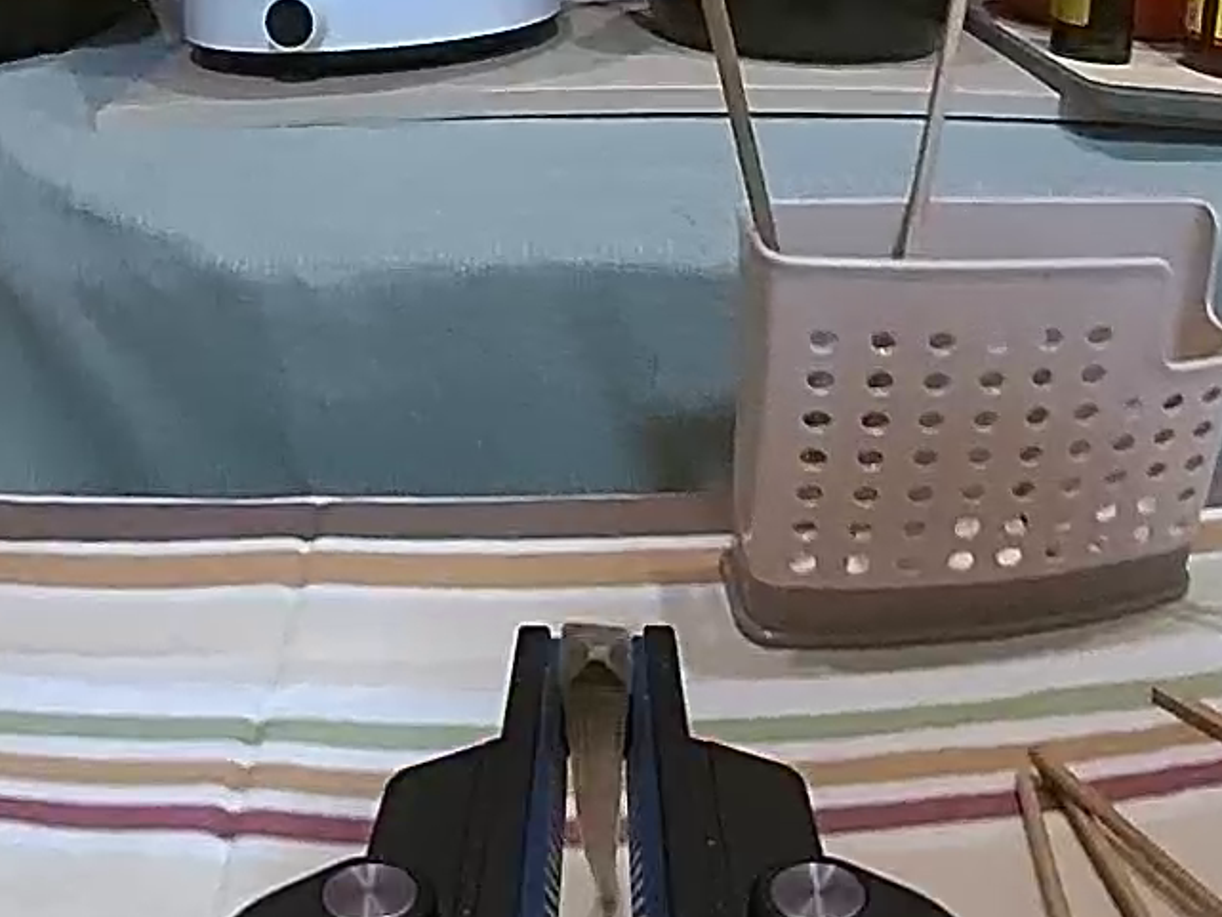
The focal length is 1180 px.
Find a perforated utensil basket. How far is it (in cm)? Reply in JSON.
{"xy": [973, 429], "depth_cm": 37.5}
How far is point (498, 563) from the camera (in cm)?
46.1
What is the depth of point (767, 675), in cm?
39.7
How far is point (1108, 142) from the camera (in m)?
0.644
